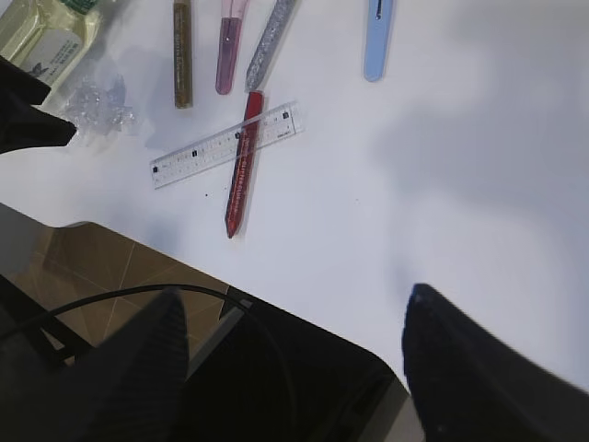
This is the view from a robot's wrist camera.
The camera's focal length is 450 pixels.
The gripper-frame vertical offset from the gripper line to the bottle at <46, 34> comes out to four centimetres up.
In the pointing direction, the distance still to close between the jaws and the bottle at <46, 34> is thirty-eight centimetres.
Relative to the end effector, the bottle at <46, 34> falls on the left.
